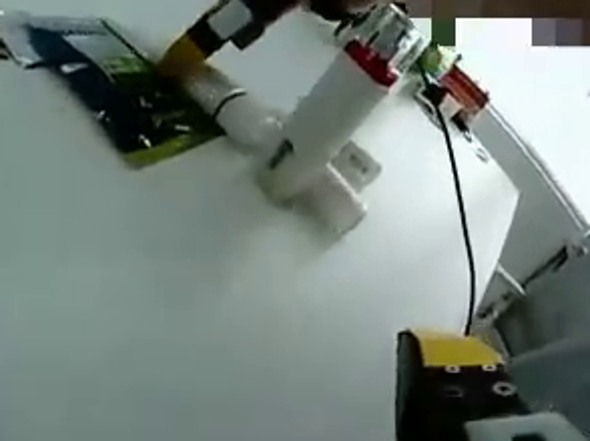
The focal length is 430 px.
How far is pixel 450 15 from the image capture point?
0.273 metres

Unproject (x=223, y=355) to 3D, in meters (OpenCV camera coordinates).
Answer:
(-0.033, 0.069, 0.206)

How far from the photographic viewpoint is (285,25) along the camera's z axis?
78.3 centimetres

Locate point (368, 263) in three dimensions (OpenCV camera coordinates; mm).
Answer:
(64, 38, 364)

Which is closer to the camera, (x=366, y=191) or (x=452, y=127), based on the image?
(x=366, y=191)

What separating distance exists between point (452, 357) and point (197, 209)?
192mm

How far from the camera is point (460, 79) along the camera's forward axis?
1.587 metres

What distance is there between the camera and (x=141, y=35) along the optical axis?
0.361 m

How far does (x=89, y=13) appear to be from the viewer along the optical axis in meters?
0.324

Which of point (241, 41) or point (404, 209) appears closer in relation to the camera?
point (241, 41)

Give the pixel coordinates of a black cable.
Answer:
(460,209)

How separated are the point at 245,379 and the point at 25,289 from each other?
0.116 m

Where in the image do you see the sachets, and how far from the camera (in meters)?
(125,85), 0.283 meters

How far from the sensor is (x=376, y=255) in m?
0.385

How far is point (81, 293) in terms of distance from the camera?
0.561ft

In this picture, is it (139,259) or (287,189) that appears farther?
(287,189)

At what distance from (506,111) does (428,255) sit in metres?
2.148

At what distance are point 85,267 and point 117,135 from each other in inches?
4.07

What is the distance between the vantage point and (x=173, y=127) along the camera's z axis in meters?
0.292
